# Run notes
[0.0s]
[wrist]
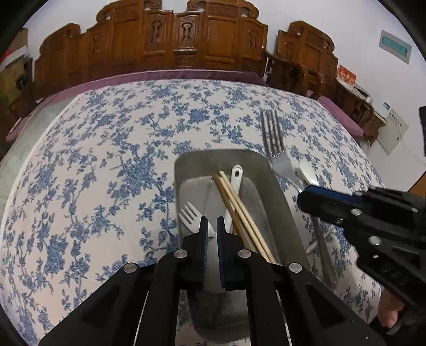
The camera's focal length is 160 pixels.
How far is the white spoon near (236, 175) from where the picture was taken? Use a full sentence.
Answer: From the viewpoint of this photo, the white spoon near (236, 175) is 0.235 meters away.
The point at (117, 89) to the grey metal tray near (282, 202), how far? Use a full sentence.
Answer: As the crow flies, the point at (117, 89) to the grey metal tray near (282, 202) is 0.591 meters.
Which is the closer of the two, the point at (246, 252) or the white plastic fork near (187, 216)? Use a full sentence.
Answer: Between the point at (246, 252) and the white plastic fork near (187, 216), the lens is nearest to the point at (246, 252).
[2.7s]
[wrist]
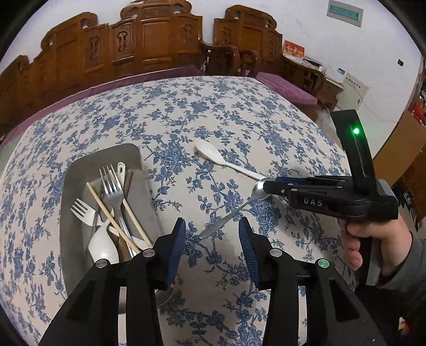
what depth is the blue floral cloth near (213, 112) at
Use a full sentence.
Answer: The blue floral cloth near (213, 112) appears at a camera distance of 0.384 meters.
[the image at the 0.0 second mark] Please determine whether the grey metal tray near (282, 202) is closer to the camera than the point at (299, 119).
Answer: Yes
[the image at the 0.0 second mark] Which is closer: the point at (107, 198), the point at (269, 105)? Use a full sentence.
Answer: Of the point at (107, 198) and the point at (269, 105), nearest the camera position is the point at (107, 198).
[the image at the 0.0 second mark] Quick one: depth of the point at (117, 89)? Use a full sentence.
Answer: The point at (117, 89) is at a depth of 0.430 meters.
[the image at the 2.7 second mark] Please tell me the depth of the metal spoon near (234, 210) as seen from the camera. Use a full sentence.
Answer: The camera sees the metal spoon near (234, 210) at a depth of 0.225 meters.
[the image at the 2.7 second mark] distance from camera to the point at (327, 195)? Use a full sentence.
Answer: The point at (327, 195) lies at roughly 0.120 meters from the camera.
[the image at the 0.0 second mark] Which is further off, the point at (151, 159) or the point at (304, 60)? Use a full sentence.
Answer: Of the point at (151, 159) and the point at (304, 60), the one farther from the camera is the point at (304, 60).
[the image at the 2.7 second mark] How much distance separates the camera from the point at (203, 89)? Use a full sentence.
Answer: The image puts the point at (203, 89) at a depth of 0.476 meters.
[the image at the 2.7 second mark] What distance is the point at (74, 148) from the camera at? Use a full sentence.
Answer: The depth of the point at (74, 148) is 0.265 meters.
